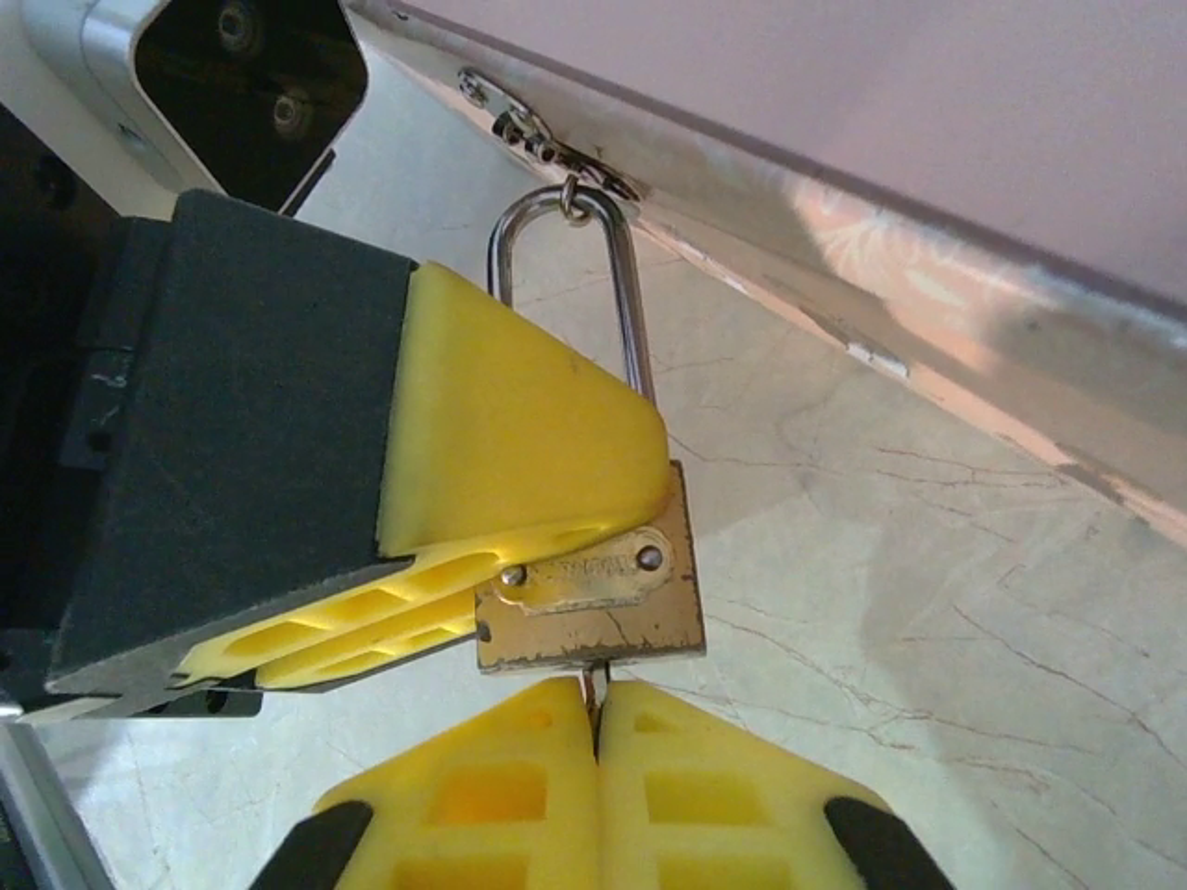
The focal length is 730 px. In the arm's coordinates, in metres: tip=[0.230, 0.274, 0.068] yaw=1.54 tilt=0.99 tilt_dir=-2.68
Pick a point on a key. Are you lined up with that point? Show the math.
Key: pixel (594, 688)
Going straight down, the gripper lands at: (777, 723)
Offset right in the image ≈ 0.004 m
Offset up in the image ≈ 0.004 m
Image right, in the arm's axes = (cos(yaw), sin(yaw)) = (cos(1.54), sin(1.54)) = (0.031, 1.000)
Image up, in the arm's axes = (-sin(yaw), cos(yaw)) = (-1.000, 0.031)
Move = offset right · image right + offset up · image up = 0.004 · (0.031, 1.000) + 0.004 · (-1.000, 0.031) = (-0.004, 0.004) m
Goal = tip + move = (0.230, 0.274) + (-0.004, 0.004) = (0.226, 0.278) m
Length of the move = √((-0.004)² + 0.004²) = 0.006 m
Lined up (within 0.02 m)? 0.006 < 0.02, so yes
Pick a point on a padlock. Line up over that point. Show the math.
Padlock: pixel (592, 592)
Going straight down, the gripper lands at: (777, 723)
Offset right in the image ≈ 0.004 m
Offset up in the image ≈ 0.015 m
Image right, in the arm's axes = (cos(yaw), sin(yaw)) = (cos(1.54), sin(1.54)) = (0.031, 1.000)
Image up, in the arm's axes = (-sin(yaw), cos(yaw)) = (-1.000, 0.031)
Move = offset right · image right + offset up · image up = 0.004 · (0.031, 1.000) + 0.015 · (-1.000, 0.031) = (-0.015, 0.004) m
Goal = tip + move = (0.230, 0.274) + (-0.015, 0.004) = (0.215, 0.278) m
Length of the move = √((-0.015)² + 0.004²) = 0.016 m
Already lined up (within 0.02 m)? 0.016 < 0.02, so yes
